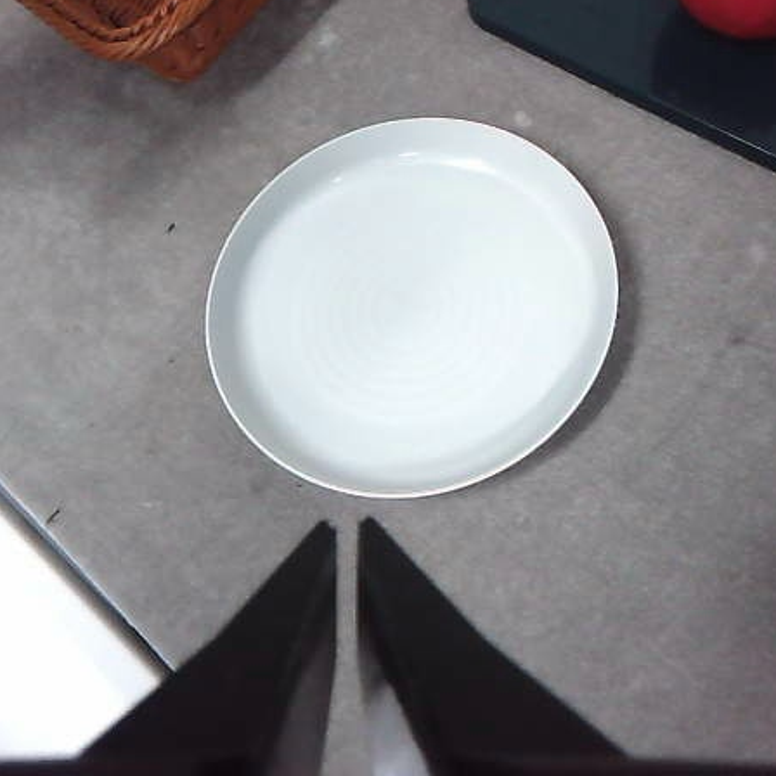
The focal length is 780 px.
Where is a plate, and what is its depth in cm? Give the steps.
Pixel: (413, 305)
Opposite edges: (206, 308), (617, 308)
Size in the image = 617 - 206 = 411 px
True size ~ 18.6 cm
Distance from the camera = focal length * true size / size in the image = 780 * 18.6 / 411 = 35.3 cm
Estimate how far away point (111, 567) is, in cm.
35.8
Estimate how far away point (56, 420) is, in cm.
39.4
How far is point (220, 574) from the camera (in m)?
0.34
